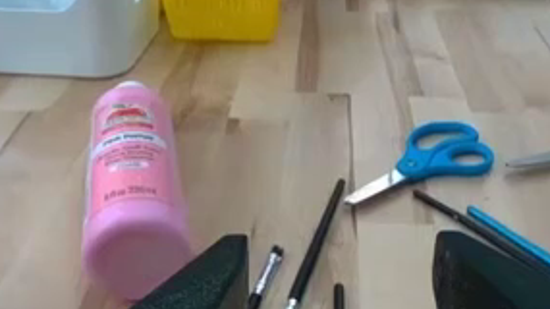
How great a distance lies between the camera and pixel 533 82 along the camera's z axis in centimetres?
50.5

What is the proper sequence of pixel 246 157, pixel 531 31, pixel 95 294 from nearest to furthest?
pixel 95 294 < pixel 246 157 < pixel 531 31

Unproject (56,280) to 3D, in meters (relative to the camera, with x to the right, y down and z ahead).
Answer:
(-0.108, 0.063, 0.314)

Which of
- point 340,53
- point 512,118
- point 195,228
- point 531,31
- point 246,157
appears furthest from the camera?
point 531,31

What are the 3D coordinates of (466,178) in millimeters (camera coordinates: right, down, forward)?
(120, 15, 390)

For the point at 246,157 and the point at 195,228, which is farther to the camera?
the point at 246,157

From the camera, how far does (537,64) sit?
53.4 cm

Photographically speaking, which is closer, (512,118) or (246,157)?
(246,157)

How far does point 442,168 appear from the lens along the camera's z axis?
388 millimetres

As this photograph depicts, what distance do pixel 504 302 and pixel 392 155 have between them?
1.107ft

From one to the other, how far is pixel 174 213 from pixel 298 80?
25.0 cm

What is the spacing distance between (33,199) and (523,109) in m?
0.349

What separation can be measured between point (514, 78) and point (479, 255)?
17.87 inches

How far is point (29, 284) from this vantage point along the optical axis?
31.1 centimetres

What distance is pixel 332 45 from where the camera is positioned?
1.857ft

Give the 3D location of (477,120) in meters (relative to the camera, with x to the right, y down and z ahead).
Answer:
(0.147, -0.024, 0.450)

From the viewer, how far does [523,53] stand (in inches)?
21.82

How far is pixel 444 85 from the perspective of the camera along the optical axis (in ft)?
1.635

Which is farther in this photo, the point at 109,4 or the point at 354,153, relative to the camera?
the point at 109,4

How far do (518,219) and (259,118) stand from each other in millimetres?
189

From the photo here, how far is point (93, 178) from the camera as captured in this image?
1.006 feet

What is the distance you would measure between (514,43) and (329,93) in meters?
0.207

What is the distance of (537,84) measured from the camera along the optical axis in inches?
19.76
